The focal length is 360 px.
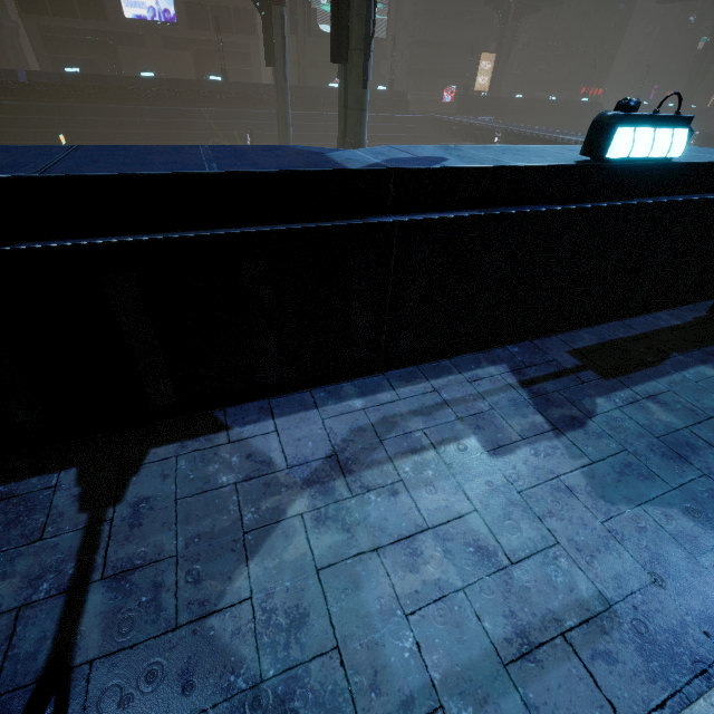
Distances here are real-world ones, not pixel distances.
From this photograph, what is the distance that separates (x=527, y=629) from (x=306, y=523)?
150 centimetres

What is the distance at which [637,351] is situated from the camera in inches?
178

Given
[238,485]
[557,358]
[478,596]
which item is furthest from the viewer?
[557,358]

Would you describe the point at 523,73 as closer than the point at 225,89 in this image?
No

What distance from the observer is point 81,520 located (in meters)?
2.50

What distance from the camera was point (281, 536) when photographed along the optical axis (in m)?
2.48

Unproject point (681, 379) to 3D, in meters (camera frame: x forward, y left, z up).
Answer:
(4.10, -3.72, -0.26)

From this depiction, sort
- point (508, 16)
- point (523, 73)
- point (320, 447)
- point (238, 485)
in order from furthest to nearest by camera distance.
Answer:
point (523, 73) → point (508, 16) → point (320, 447) → point (238, 485)

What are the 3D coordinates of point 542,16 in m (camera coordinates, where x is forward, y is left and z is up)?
(50.09, -26.06, 47.82)

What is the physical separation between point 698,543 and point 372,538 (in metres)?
2.37

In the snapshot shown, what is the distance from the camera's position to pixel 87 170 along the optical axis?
2.25 meters

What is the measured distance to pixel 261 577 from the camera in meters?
2.27

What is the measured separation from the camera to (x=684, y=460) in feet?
10.4

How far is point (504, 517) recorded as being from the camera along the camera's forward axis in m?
2.67

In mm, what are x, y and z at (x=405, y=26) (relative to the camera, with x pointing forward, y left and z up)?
(45688, -6211, 42332)

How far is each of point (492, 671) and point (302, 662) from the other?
3.42 ft

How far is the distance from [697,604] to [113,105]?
45173 millimetres

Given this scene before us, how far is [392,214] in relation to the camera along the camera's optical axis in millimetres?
3041

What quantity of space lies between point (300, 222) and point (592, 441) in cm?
323

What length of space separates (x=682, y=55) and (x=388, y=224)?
376 feet

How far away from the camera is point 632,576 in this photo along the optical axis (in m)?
2.38

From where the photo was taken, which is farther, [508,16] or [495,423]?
[508,16]
